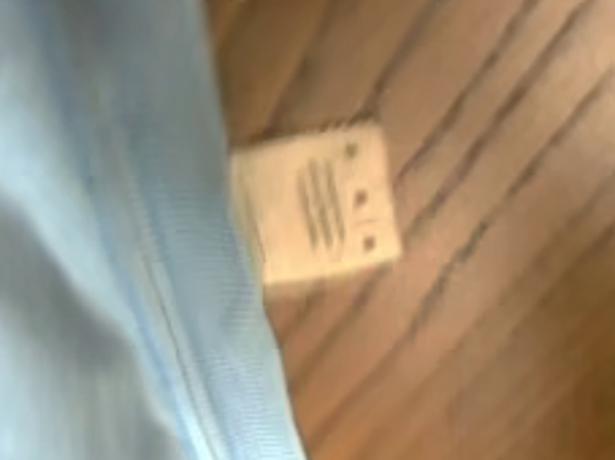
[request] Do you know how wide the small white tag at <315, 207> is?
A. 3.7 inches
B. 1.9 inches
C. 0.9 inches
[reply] C
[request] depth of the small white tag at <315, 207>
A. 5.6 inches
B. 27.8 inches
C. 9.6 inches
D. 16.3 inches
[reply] A
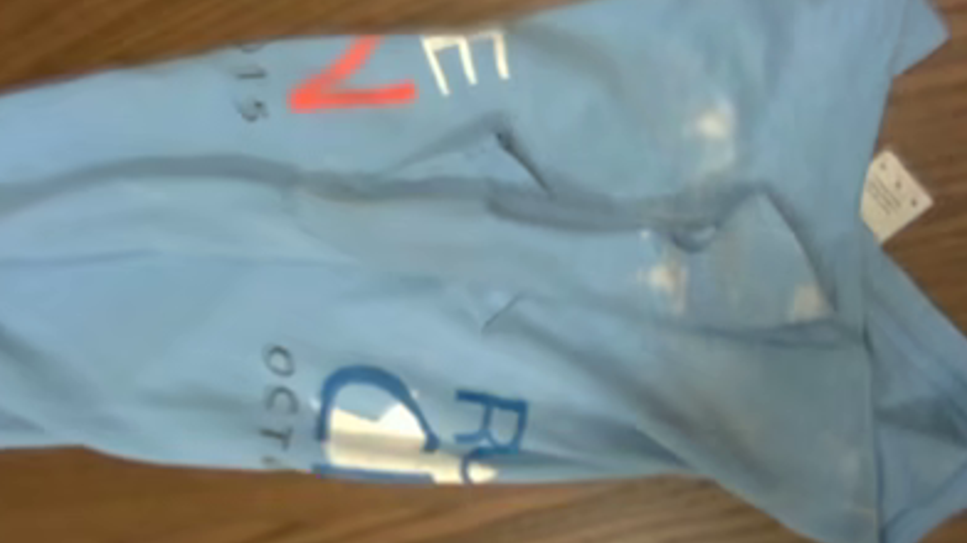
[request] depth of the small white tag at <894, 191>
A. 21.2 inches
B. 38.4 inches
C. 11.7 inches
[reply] C
